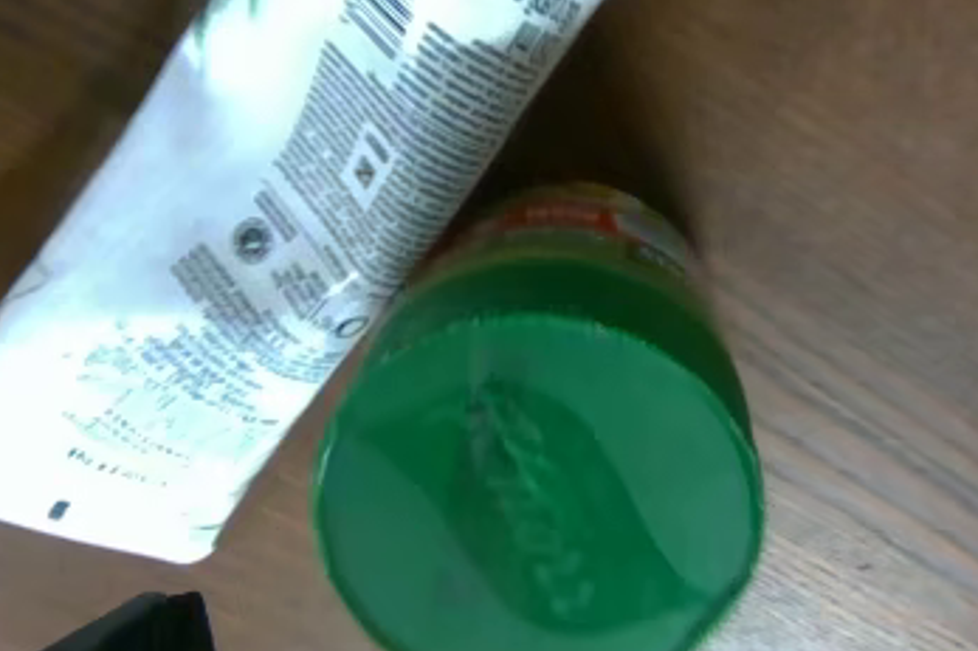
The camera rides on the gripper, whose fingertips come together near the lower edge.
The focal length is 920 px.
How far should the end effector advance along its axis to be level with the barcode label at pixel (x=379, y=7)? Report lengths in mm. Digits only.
83
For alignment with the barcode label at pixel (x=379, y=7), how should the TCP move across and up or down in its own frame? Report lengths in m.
0.034 to the left, 0.055 up
